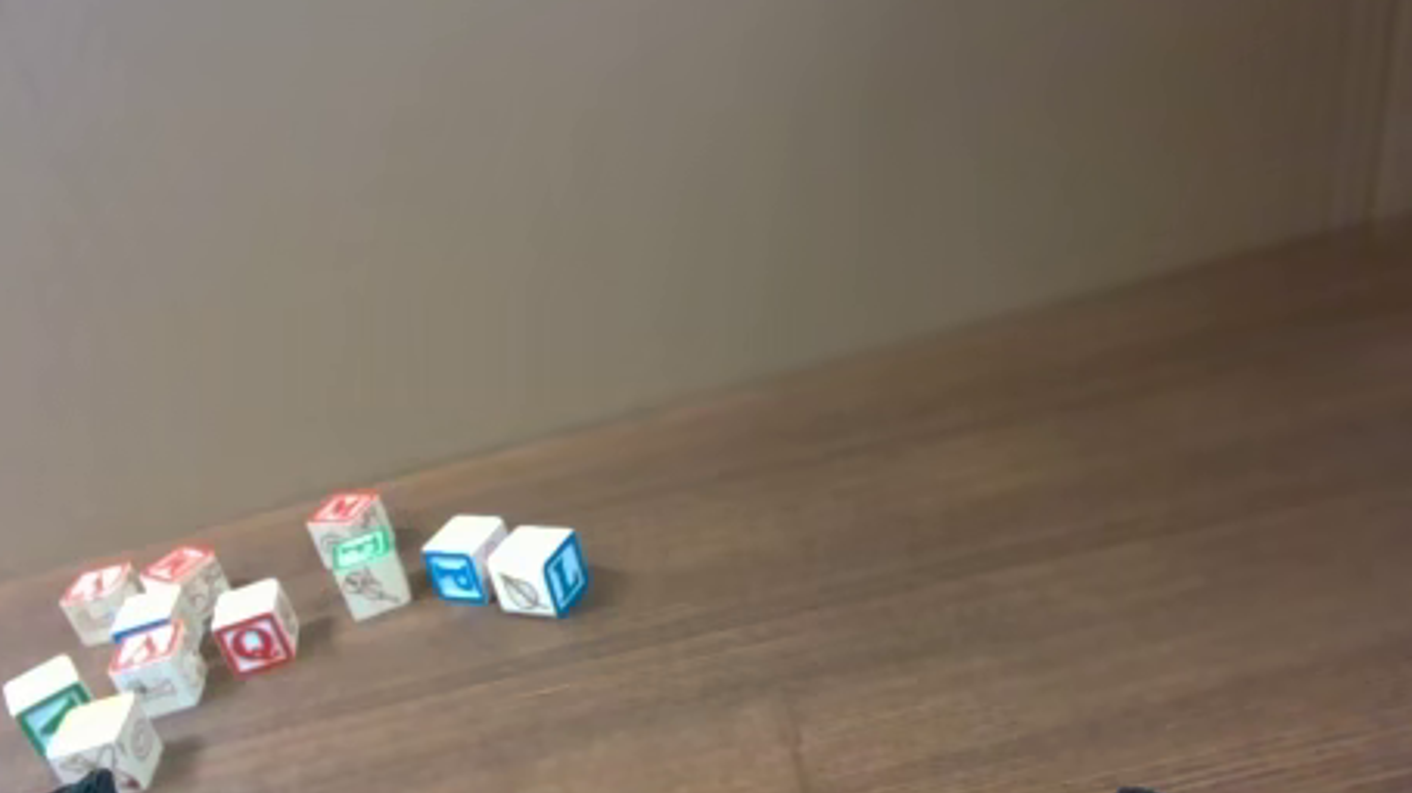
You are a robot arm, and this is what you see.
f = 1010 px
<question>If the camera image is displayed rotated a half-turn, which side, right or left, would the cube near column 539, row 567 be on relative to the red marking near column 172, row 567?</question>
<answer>Left</answer>
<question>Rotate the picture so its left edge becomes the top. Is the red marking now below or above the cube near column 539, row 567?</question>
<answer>Above</answer>
